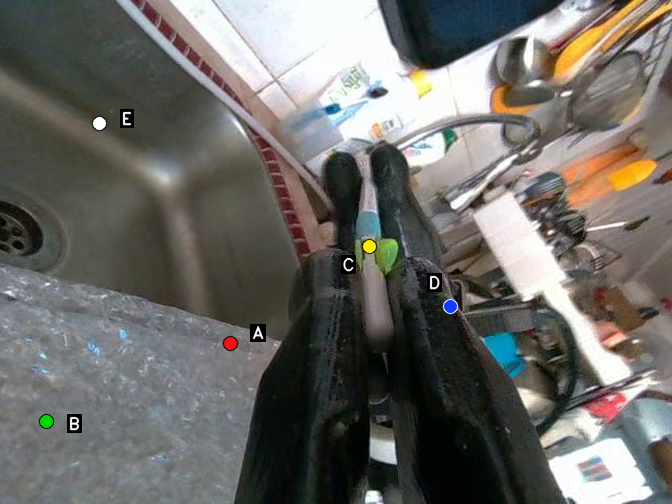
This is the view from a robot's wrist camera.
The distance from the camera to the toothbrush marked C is 11.3cm.
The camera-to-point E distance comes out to 45.1cm.
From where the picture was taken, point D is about 7.5cm away.
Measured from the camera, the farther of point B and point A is point A.
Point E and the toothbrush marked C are 45.2cm apart.
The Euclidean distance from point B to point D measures 10.9cm.
